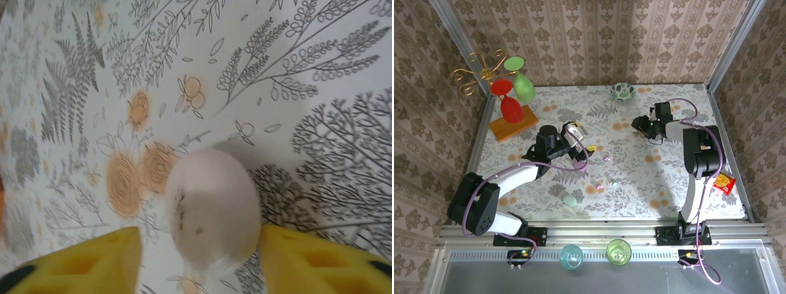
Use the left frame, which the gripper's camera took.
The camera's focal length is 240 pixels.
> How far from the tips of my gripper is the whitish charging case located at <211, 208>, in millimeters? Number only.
17
